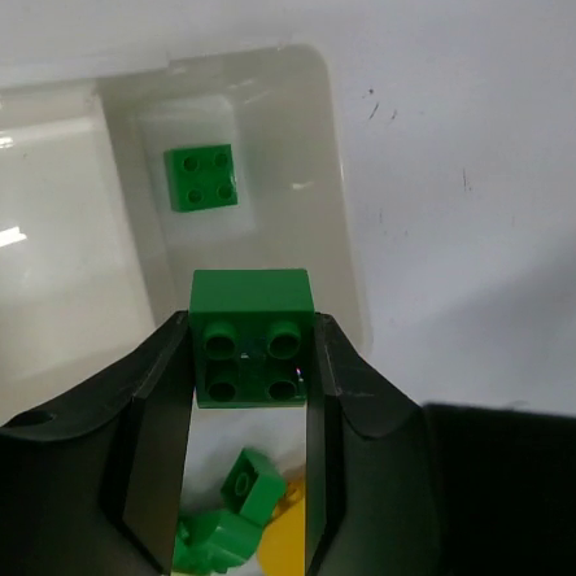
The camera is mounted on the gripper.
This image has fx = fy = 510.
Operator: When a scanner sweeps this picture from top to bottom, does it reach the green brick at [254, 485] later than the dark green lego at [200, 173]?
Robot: yes
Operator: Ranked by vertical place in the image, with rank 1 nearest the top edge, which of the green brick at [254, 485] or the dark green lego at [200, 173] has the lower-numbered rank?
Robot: the dark green lego
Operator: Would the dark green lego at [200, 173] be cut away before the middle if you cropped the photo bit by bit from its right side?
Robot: no
